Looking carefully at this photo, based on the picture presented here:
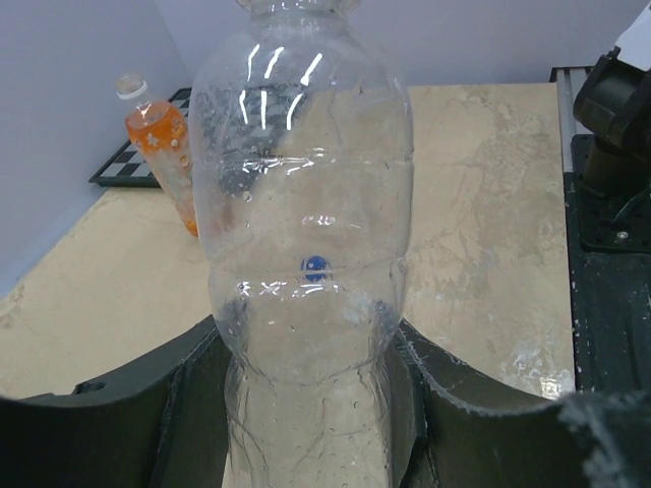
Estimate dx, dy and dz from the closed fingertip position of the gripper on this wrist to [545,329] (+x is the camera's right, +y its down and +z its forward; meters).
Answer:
(0.208, 0.053, 0.220)

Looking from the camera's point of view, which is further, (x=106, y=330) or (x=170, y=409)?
(x=106, y=330)

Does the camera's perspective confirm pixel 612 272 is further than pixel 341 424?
Yes

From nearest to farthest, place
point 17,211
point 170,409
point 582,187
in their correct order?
point 170,409, point 582,187, point 17,211

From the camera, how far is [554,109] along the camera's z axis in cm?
58.8

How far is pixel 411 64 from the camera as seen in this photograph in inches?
27.88

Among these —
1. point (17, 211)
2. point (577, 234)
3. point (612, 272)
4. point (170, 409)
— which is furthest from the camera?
point (17, 211)

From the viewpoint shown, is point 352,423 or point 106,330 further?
point 106,330

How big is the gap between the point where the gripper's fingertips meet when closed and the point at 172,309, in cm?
37.7

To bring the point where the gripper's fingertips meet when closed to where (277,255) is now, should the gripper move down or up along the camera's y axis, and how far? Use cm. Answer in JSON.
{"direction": "up", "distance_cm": 2.2}

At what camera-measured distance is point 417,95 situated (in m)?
0.690

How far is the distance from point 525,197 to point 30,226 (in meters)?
0.714

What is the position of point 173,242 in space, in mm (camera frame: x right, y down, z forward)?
(-223, -7, 555)

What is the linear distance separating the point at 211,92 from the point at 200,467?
9.3 cm

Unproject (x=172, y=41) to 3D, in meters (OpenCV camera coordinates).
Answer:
(-0.339, -0.438, 0.833)

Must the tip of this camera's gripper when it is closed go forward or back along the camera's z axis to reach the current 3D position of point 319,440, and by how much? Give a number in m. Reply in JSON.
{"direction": "back", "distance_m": 0.051}

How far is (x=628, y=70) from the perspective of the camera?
1.154 ft

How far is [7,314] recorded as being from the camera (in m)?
0.527

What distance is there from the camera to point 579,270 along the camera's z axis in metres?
0.399

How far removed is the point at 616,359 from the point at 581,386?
0.041 metres

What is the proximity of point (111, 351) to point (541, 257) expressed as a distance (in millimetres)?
491

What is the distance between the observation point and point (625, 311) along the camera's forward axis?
360 millimetres

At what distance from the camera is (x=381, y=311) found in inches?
3.84

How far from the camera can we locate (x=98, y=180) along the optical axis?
0.680 metres

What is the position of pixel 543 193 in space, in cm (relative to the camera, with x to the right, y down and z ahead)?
(25.8, -6.5, 48.0)

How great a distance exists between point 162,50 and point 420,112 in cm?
55.2

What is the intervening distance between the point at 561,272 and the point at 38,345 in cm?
60.8
